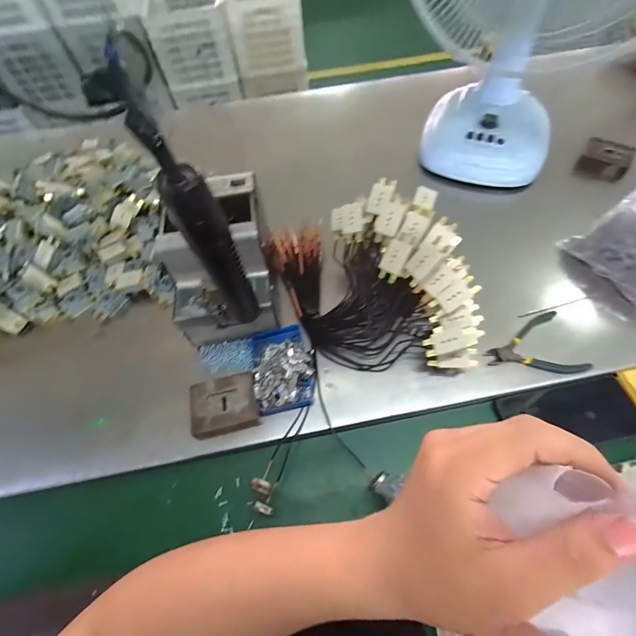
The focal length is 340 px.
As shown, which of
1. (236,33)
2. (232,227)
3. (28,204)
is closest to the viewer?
(232,227)

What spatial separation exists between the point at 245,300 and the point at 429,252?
0.701 feet

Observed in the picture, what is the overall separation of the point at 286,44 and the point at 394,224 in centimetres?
198.8

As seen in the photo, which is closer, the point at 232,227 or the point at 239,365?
the point at 232,227

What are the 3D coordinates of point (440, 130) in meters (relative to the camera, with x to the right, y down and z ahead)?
(0.235, -0.359, 0.655)

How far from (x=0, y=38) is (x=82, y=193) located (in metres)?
2.00

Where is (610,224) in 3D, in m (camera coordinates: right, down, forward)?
(0.430, -0.138, 0.492)

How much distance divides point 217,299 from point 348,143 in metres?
0.65

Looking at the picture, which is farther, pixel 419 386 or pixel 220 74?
pixel 220 74

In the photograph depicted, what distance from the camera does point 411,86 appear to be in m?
0.81

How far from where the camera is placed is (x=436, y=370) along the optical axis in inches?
18.30

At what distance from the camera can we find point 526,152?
1.990 feet

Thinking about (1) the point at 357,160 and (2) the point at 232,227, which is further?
(1) the point at 357,160

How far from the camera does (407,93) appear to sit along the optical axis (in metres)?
0.82

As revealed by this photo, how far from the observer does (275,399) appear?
42.4 centimetres

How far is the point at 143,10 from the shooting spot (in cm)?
191.2

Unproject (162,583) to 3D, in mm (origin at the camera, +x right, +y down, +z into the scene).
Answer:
(-114, 196, 255)

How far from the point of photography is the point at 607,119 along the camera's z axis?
0.81m

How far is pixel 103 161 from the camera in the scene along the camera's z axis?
69.0 centimetres

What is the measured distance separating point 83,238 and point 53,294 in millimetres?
101

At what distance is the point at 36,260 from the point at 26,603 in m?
0.47

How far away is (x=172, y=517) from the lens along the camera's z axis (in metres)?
0.41

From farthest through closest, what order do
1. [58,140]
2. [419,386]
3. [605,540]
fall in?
[58,140]
[419,386]
[605,540]
